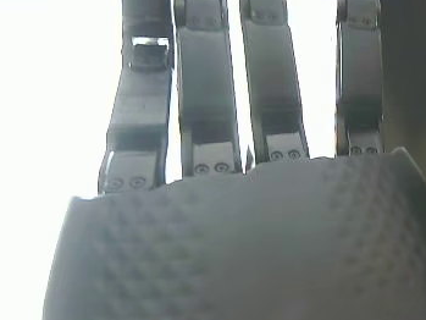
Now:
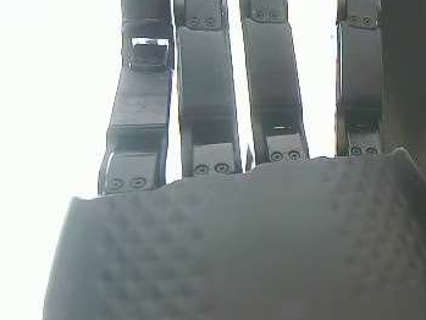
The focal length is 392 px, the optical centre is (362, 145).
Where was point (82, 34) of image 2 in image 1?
[81, 36]
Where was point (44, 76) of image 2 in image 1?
[43, 78]
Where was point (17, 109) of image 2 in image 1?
[16, 111]
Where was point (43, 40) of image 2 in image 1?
[42, 42]
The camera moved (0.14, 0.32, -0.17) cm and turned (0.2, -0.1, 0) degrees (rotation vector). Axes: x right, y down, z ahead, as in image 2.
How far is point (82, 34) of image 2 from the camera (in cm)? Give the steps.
Match in image 1: (81, 36)
Lens distortion: too large to triangulate
Estimated depth ≈ 34.5 cm
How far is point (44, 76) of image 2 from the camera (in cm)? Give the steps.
Match in image 1: (43, 78)
Lens distortion: too large to triangulate
Estimated depth ≈ 32.8 cm
